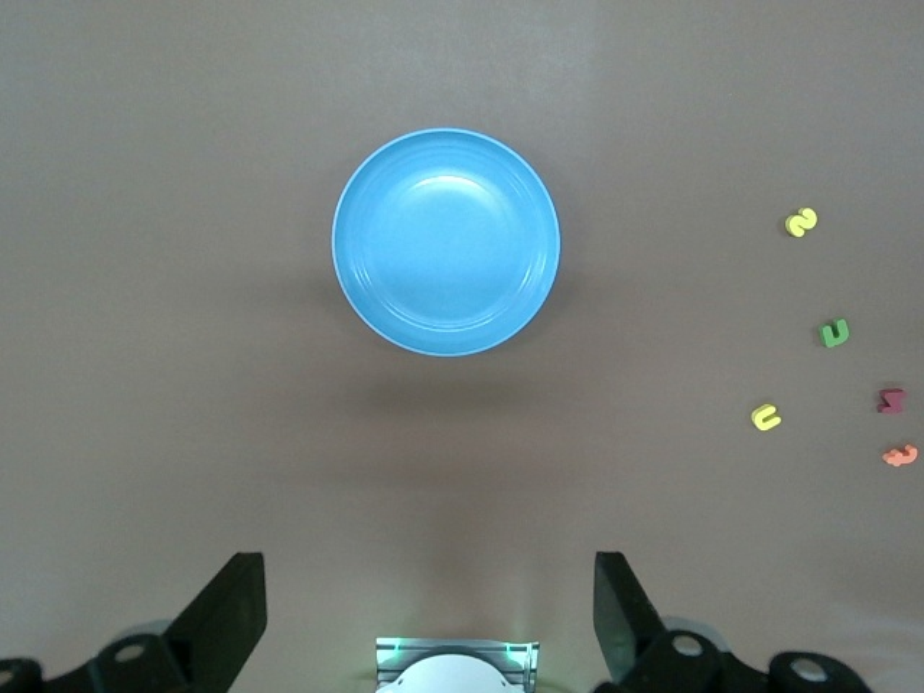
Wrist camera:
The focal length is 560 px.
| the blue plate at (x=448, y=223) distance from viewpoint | 49.6 cm. |
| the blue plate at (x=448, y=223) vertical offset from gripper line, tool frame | Up by 14.8 cm. |
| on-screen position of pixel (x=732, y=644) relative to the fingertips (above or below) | Below. |
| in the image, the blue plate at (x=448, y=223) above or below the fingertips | Above. |
